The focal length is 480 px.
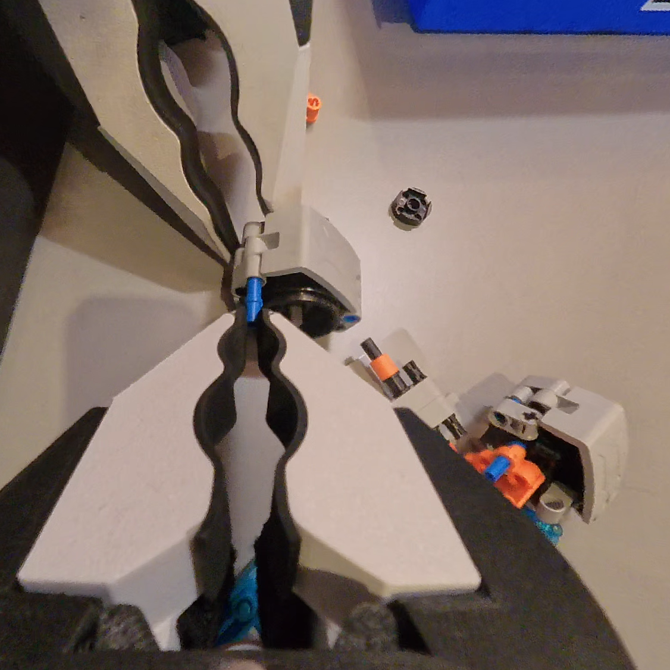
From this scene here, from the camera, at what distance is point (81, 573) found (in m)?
0.057

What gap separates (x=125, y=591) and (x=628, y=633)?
204 millimetres

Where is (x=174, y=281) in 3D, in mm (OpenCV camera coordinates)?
(-64, -20, 177)

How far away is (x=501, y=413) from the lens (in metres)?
0.178

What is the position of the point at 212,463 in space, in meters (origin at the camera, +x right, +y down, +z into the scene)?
(-0.022, 0.022, 0.078)

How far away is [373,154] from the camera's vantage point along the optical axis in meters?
0.226

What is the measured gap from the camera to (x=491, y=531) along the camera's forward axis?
7.5 cm

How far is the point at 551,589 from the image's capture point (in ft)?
0.222

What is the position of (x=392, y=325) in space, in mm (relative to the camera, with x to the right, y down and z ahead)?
(20, -3, 202)

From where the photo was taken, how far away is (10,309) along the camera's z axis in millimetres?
152

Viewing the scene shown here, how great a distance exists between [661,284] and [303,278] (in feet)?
0.601

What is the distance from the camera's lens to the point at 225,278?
0.185 meters

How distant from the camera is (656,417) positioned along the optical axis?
227 mm

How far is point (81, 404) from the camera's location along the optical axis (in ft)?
0.501
